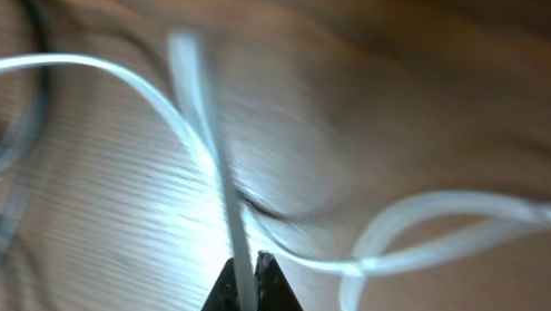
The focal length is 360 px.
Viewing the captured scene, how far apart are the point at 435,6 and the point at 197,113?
0.096 metres

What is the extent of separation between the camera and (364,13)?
0.133 meters

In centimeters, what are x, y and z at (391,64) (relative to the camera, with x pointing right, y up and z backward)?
(4.2, 3.3, -13.7)

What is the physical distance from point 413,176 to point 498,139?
32 mm

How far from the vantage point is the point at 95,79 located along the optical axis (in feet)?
0.494

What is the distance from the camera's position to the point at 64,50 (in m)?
0.149

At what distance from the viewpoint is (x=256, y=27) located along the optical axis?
0.138 meters

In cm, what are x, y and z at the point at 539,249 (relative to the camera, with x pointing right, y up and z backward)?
(10.2, -3.6, -14.9)

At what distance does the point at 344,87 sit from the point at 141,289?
0.139m

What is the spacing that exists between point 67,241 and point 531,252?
0.209 m

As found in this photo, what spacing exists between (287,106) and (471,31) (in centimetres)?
6.8

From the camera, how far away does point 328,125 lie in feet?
0.476

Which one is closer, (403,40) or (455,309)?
(403,40)

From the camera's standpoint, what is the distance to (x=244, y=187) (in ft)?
0.514

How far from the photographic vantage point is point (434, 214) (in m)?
0.150

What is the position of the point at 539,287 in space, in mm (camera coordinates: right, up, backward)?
(105, -53, -154)

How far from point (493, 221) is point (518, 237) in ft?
0.038

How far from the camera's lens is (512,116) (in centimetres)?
13.7

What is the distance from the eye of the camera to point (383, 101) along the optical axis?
0.141 meters

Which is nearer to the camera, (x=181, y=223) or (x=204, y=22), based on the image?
(x=204, y=22)
